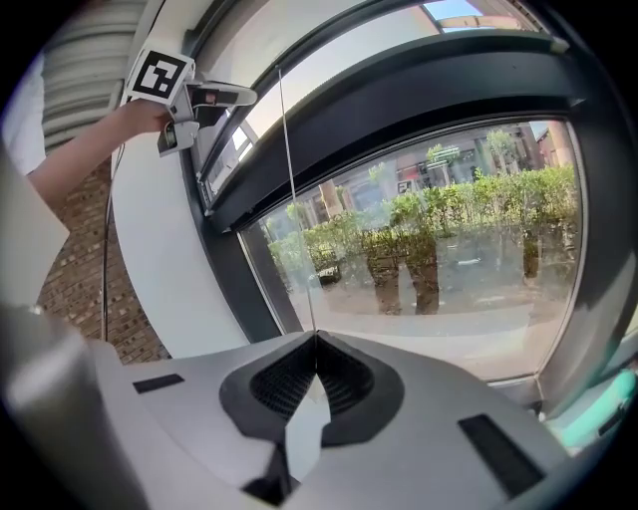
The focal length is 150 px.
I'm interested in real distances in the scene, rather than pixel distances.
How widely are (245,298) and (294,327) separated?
0.22 meters

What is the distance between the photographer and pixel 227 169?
0.46 m

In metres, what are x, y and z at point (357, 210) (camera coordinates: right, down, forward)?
(0.090, -0.106, 0.335)

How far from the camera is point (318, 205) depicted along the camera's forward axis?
37.1cm

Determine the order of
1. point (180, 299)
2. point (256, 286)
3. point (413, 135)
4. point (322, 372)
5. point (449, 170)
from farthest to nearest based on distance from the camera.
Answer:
point (256, 286) → point (180, 299) → point (449, 170) → point (413, 135) → point (322, 372)

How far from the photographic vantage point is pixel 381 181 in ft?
0.92

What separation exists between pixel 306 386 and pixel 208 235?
496 millimetres

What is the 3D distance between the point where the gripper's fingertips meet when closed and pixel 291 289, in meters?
0.44

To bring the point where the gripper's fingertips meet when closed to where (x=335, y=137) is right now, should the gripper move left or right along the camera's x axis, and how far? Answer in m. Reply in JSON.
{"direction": "right", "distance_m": 0.029}

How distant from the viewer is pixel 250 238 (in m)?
0.48

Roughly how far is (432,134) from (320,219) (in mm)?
297

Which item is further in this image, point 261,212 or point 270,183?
point 261,212

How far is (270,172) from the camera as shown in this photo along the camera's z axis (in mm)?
234

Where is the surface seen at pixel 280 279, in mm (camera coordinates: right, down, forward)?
(-131, 80, 507)

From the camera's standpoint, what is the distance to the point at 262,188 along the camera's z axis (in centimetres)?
25.7

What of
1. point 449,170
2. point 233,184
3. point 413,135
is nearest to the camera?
point 413,135

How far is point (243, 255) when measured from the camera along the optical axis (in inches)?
19.65

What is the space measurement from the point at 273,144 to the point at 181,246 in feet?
1.36

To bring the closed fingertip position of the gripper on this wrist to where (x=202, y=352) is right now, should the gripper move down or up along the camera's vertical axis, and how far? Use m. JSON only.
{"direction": "down", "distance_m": 0.258}

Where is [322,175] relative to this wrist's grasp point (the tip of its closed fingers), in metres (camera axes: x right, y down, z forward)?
(0.014, -0.198, 0.146)

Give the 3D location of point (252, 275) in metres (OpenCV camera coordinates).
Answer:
(-0.237, 0.070, 0.516)

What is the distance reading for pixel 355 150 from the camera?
0.632 ft

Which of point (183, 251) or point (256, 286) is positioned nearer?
point (183, 251)

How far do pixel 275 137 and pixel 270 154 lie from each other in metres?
0.03

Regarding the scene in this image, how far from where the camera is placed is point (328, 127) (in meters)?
0.16

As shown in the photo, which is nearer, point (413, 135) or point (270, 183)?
point (413, 135)

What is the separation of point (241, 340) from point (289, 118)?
0.64m
